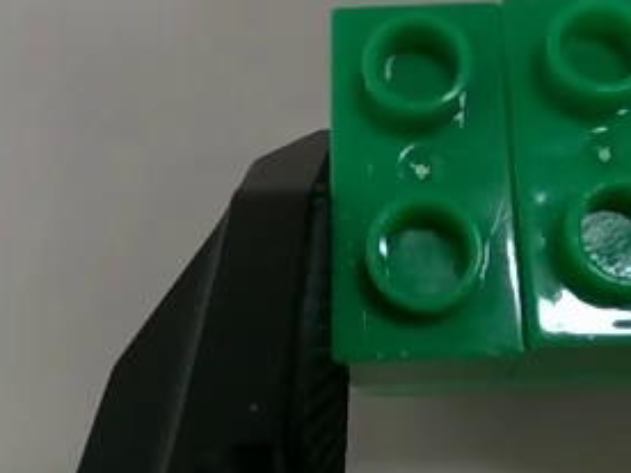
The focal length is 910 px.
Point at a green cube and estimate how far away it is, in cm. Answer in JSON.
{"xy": [426, 298], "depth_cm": 7.2}
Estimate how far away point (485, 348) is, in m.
0.073
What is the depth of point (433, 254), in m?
0.076
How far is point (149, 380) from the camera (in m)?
0.065
